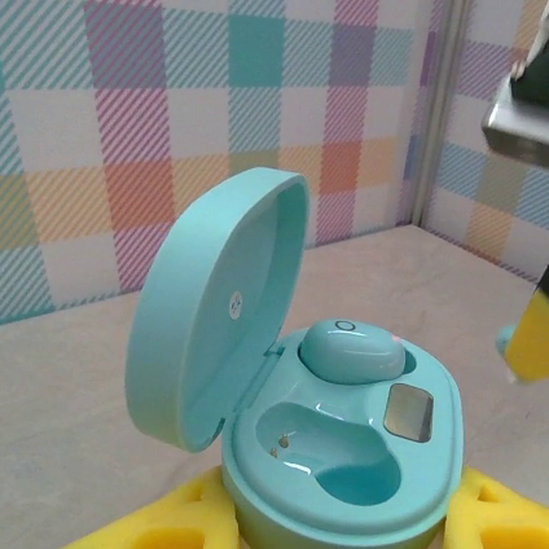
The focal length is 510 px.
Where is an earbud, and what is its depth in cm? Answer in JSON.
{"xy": [343, 352], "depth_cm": 9.6}
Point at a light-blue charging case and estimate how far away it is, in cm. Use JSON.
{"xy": [214, 355], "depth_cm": 8.6}
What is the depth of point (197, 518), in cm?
7.0
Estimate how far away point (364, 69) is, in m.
0.827
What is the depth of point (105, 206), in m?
0.645
